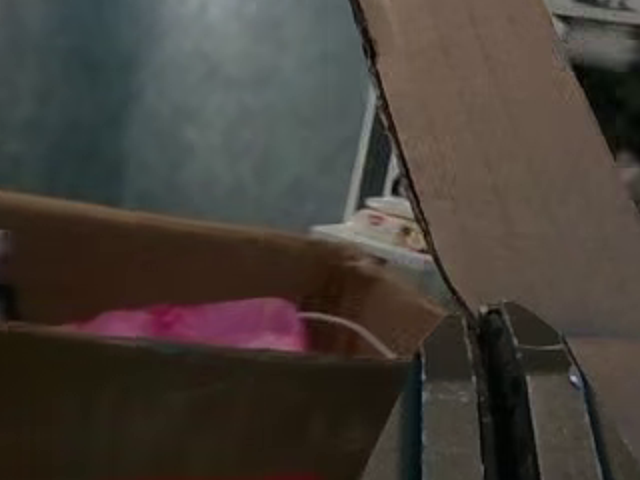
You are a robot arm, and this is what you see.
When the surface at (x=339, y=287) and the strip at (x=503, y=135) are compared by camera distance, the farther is the surface at (x=339, y=287).
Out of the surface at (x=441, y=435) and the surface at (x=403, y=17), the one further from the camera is the surface at (x=403, y=17).
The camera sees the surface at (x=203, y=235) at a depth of 17.7 in.
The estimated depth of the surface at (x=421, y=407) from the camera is 3.2 in.
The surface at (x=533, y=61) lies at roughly 5.7 in from the camera.
